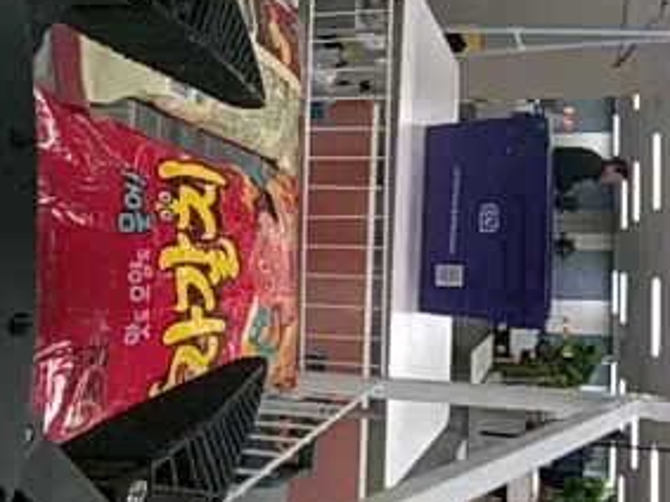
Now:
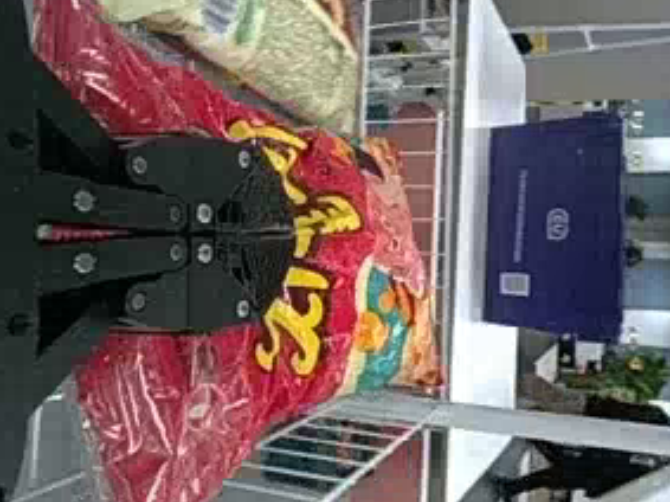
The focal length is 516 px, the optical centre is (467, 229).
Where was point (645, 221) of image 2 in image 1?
[576, 213]
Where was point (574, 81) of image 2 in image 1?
[507, 79]
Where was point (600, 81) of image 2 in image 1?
[532, 79]
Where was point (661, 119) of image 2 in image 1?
[591, 116]
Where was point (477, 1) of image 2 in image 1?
[411, 3]
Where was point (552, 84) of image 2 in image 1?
[487, 81]
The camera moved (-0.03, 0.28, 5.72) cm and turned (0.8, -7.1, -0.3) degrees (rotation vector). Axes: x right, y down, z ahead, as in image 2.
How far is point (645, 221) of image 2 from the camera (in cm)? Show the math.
Match in image 1: (576, 213)
Lens distortion: small
With the camera's turn undone = (576, 213) rotated by (-0.8, 7.1, 0.3) degrees = (645, 221)
Shift in x = 645 - 645 = 0 px, too small to triangulate
Depth: about 857.5 cm
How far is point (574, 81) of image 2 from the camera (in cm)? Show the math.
Match in image 1: (507, 79)
Lens distortion: small
With the camera's turn undone = (507, 79) rotated by (-0.8, 7.1, 0.3) degrees = (573, 85)
Shift in y = 85 - 81 = 4 px, too small to triangulate
Depth: about 241.3 cm
